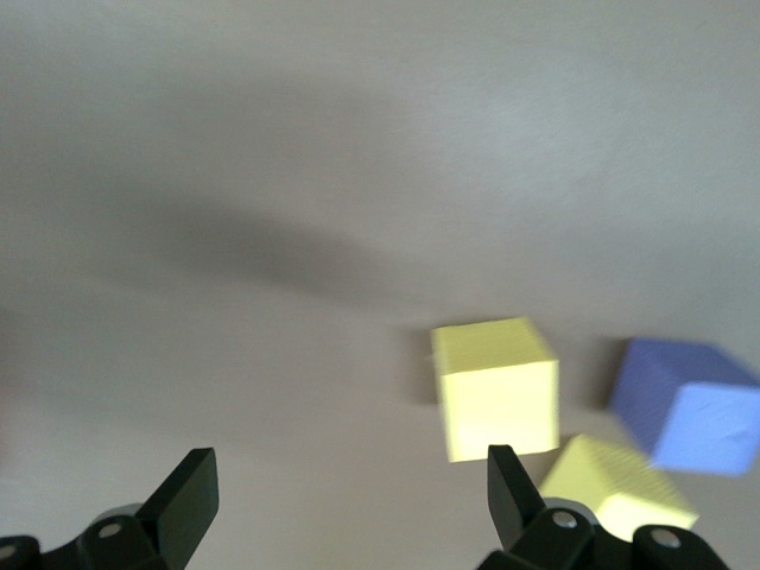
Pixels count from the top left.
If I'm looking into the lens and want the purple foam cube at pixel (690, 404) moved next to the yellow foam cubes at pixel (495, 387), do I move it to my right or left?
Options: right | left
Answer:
right
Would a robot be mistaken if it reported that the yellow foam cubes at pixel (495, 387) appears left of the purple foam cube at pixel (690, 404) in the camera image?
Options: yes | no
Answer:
no
